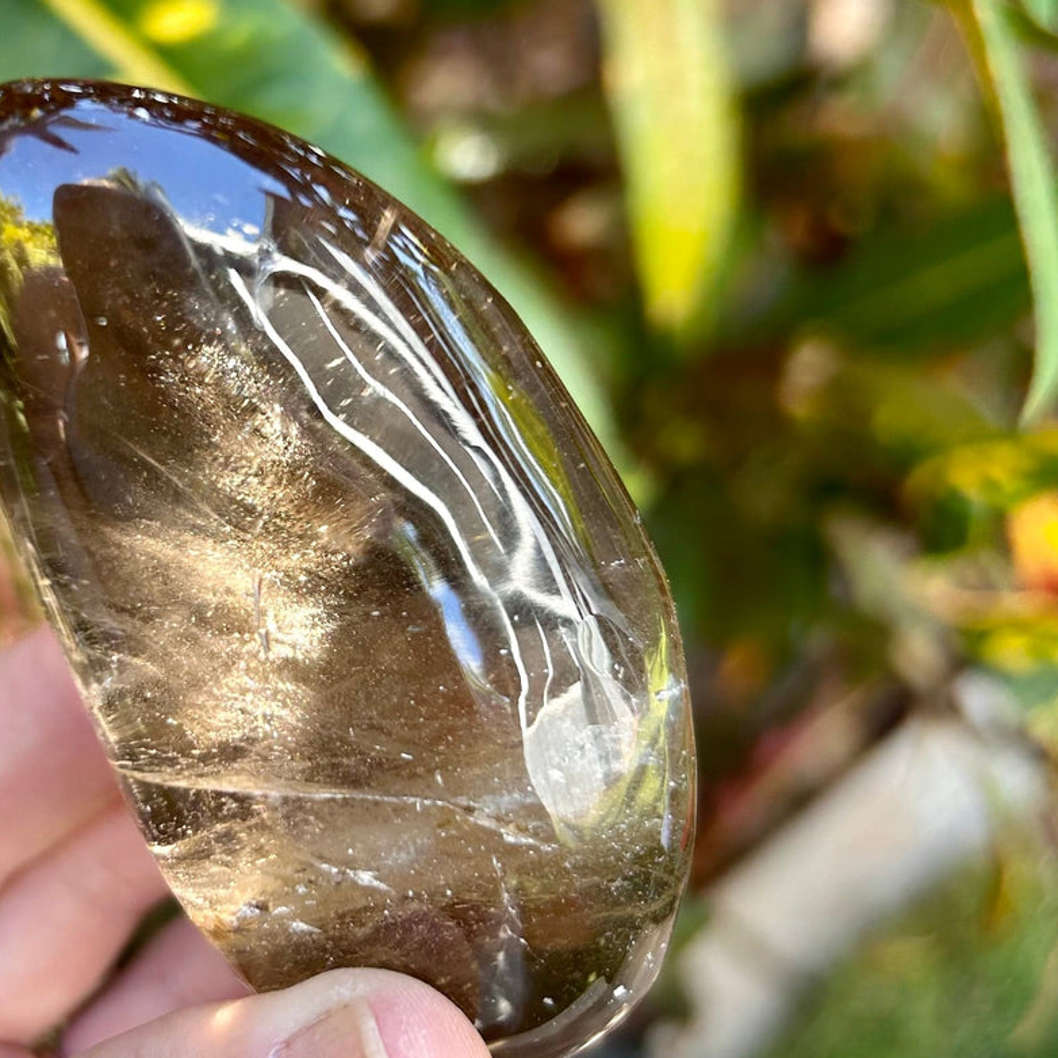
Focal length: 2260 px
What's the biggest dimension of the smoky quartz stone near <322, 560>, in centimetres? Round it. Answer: Around 8 cm.
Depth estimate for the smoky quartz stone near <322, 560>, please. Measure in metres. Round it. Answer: Around 0.16 m.
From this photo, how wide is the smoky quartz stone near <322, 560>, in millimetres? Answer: Around 39 mm.
